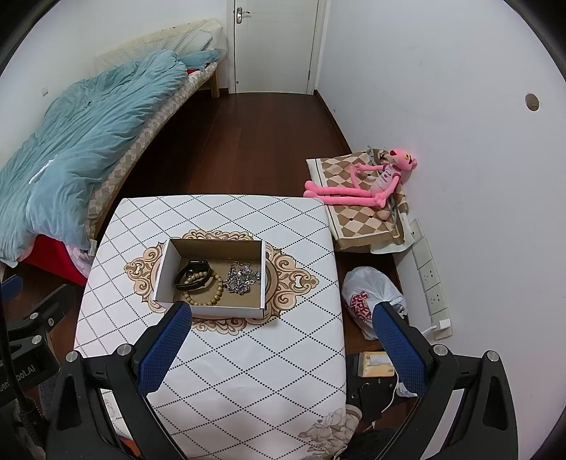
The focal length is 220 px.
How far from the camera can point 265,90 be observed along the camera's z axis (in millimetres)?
1982

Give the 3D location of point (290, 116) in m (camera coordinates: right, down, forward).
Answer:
(0.078, -1.078, 1.680)

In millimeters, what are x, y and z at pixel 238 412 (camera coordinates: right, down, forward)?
(-70, 281, 269)

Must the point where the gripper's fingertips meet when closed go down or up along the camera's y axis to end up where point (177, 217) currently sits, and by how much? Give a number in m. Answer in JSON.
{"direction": "up", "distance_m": 0.092}

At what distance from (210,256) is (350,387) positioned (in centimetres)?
66.0

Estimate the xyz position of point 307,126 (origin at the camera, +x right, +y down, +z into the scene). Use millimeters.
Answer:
(211, -925, 1597)

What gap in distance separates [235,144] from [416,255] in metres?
1.283

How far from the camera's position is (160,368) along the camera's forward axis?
0.070 m

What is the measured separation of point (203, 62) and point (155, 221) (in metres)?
1.645

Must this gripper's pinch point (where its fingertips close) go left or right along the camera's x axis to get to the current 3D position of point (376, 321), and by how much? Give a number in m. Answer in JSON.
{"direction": "right", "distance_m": 0.050}

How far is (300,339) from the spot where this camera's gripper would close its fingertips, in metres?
0.259

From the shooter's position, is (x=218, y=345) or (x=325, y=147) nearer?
(x=218, y=345)

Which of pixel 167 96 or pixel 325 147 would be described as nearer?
pixel 167 96

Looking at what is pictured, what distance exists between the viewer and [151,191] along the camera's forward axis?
3.605 feet

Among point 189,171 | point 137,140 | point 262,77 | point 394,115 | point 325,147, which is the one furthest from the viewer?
point 262,77

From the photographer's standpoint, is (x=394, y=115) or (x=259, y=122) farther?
(x=259, y=122)

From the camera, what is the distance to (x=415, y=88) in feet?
1.843

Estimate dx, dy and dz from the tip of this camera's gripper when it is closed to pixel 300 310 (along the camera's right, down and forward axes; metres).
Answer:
(0.033, 0.089, 0.249)

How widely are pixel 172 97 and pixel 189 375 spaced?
1286mm

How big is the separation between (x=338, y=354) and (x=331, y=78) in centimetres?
202.9

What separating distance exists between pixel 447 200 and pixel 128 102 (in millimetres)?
1290

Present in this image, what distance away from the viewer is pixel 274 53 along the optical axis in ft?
5.233

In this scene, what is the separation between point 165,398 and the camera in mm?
263

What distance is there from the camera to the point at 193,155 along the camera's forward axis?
129.7 cm

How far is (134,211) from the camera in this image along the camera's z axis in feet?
1.560

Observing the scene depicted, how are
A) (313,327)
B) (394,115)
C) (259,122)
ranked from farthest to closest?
1. (259,122)
2. (394,115)
3. (313,327)

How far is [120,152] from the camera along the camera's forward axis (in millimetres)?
577
